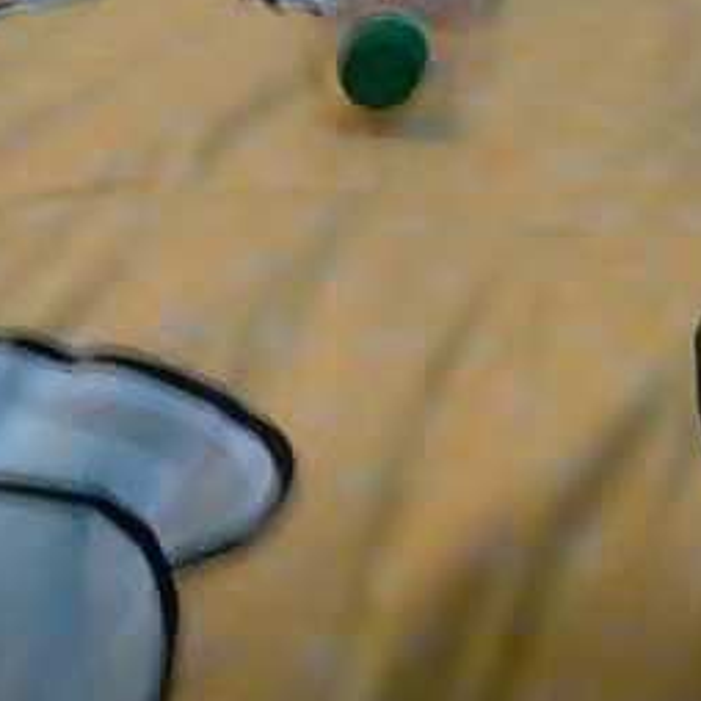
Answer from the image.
[request] Teleop here, how wide is the green cap so I can set the jaws?
[reply] 2.8 cm
[request] The yellow blanket is how far from the camera?
[reply] 28.5 cm
[request] Looking at this photo, what's the depth of the green cap?
[reply] 36.7 cm
